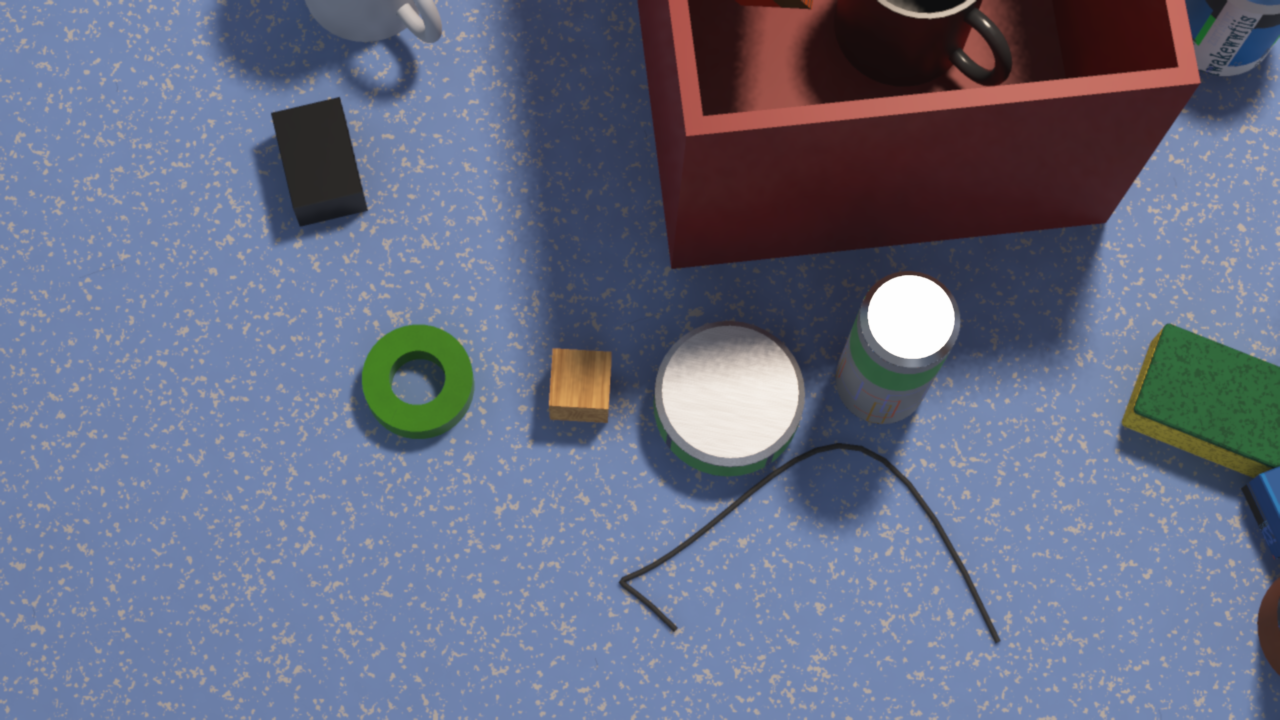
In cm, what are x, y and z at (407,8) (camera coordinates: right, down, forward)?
(-13.7, -20.8, 136.3)

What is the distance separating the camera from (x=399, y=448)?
1.32 m

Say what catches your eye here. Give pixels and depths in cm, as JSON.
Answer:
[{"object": "sponge", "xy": [1208, 401], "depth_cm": 130.4}]

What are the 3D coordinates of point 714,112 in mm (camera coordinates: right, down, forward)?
(45, -148, 1380)

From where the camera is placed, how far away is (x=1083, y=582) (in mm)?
1313

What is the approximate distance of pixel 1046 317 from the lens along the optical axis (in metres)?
1.35

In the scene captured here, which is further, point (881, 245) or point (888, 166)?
point (881, 245)

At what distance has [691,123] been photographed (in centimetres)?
114.7

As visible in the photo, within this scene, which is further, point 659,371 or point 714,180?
point 659,371

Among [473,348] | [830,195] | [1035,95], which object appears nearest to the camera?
[1035,95]

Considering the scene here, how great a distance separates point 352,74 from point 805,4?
293mm

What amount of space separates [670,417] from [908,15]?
26.1cm

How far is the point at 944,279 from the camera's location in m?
1.36

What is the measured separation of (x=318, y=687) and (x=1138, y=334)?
0.52 m

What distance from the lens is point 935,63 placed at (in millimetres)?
1360

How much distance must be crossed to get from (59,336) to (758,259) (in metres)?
0.41

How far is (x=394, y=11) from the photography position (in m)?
1.36

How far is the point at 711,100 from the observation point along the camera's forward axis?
1.38m
